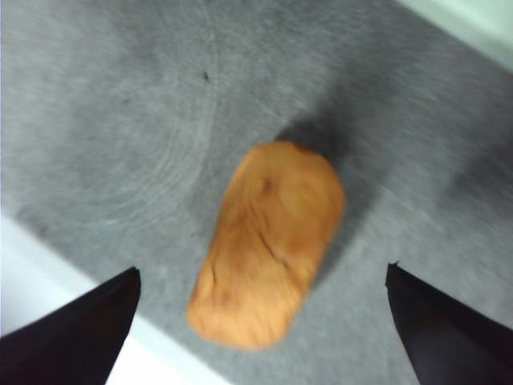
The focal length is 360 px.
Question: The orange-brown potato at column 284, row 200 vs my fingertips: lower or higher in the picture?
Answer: higher

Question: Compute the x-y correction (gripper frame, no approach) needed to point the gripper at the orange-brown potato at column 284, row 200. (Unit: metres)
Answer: 0.007 to the right, 0.021 up

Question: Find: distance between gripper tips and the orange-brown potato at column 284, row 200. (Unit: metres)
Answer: 0.029

